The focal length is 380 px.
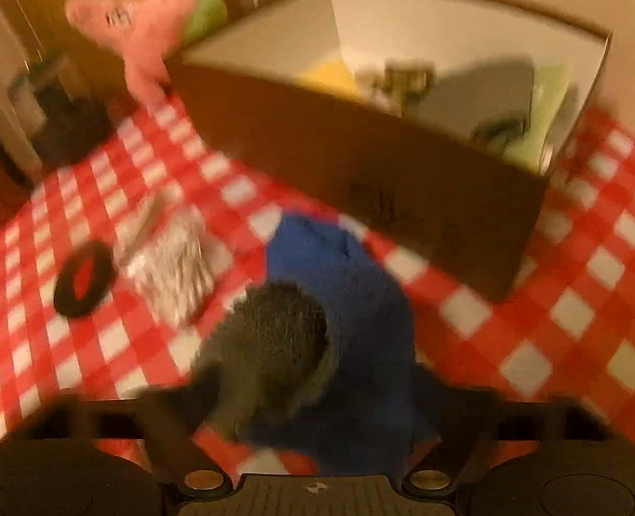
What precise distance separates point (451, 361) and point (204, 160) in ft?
1.01

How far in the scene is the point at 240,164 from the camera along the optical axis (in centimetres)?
36.7

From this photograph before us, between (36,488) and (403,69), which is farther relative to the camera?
(403,69)

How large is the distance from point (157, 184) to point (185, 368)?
216mm

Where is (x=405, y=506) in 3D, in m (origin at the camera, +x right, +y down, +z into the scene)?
(0.014, 0.038, 0.049)

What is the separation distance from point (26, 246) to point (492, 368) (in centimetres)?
50.5

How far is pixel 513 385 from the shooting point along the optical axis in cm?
20.1

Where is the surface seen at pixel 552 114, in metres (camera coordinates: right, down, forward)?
(0.160, -0.100, 0.214)

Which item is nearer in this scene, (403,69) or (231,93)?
(231,93)

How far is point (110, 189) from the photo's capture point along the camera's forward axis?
39.9 cm

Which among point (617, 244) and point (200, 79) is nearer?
point (617, 244)

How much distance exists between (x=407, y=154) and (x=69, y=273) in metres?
0.33

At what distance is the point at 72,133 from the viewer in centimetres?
42.5

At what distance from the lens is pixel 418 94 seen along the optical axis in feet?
1.14

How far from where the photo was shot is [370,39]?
0.43 m

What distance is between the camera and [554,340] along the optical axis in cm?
20.9

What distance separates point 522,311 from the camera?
0.23 metres
